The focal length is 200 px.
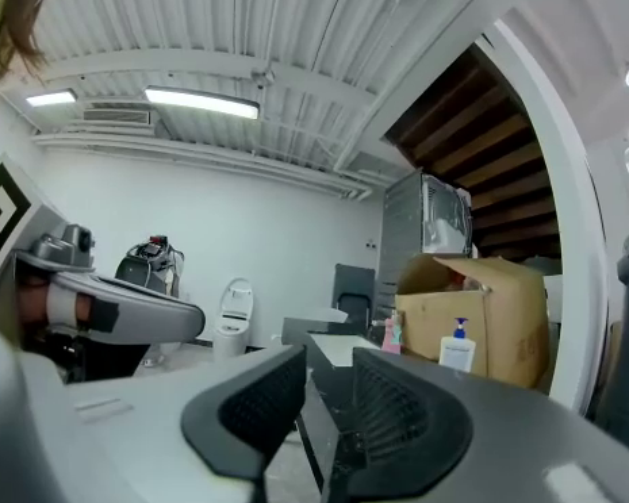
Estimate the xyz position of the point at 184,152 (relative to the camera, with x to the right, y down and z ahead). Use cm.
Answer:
(-173.2, -130.1, 231.8)

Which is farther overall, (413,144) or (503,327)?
(413,144)

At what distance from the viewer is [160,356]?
1748 millimetres

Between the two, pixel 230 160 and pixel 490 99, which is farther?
pixel 230 160

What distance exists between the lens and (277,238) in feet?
9.274

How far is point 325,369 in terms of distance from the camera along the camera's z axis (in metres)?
0.544

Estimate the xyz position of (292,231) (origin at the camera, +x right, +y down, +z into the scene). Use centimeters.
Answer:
(-30.9, -27.9, 288.8)

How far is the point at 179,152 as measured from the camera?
7.551 feet

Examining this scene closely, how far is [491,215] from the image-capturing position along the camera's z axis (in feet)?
5.655

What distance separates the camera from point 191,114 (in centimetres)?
213.0

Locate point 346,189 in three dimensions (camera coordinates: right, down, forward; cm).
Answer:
(49.2, -94.6, 302.2)

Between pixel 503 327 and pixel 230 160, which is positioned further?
pixel 230 160

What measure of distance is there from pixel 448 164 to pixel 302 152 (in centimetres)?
189.9

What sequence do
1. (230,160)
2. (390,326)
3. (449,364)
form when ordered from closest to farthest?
(390,326) < (449,364) < (230,160)

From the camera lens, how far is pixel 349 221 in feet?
10.304

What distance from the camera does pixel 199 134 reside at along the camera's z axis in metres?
2.537

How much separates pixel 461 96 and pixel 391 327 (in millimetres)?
1894

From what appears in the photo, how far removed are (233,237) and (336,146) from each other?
1799mm

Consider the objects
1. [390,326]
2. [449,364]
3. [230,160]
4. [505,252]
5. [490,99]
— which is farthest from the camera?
[230,160]

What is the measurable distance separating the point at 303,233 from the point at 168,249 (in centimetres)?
173.6

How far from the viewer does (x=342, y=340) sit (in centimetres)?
93.1

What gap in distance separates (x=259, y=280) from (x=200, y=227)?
3.510 ft

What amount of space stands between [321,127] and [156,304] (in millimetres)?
2571
